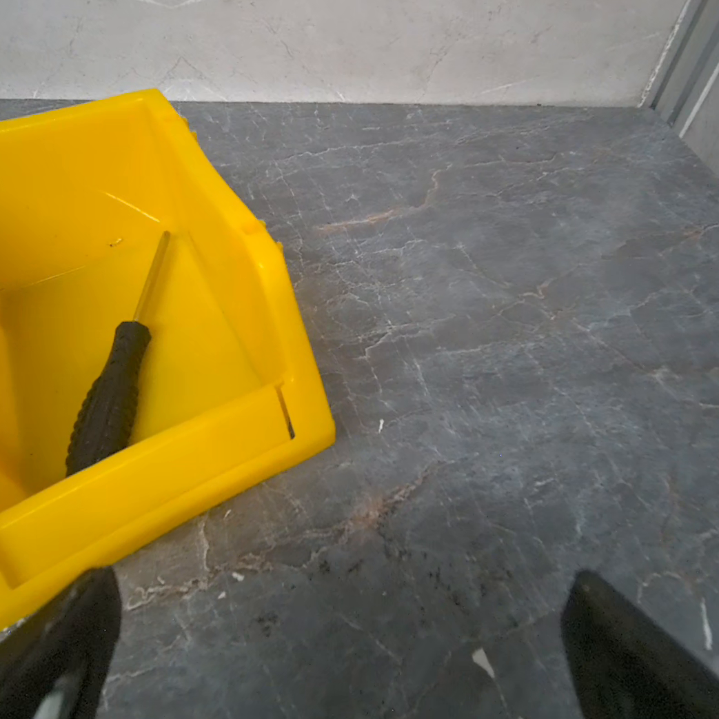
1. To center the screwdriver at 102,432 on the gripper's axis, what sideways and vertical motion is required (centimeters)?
Shift 9.2 cm to the left and 2.9 cm down.
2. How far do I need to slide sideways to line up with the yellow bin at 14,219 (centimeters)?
That's 15.6 cm to the left.
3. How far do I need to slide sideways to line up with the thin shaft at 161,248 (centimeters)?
That's 10.1 cm to the left.
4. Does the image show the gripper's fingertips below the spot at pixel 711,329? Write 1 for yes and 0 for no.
1.
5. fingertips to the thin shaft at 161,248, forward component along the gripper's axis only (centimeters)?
19.5 cm along the approach axis.
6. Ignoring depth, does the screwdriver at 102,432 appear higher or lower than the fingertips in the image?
The screwdriver at 102,432 is higher in the image.
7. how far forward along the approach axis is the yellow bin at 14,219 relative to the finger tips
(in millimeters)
162 mm more.
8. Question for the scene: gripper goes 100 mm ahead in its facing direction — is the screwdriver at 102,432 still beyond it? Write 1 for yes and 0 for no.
0
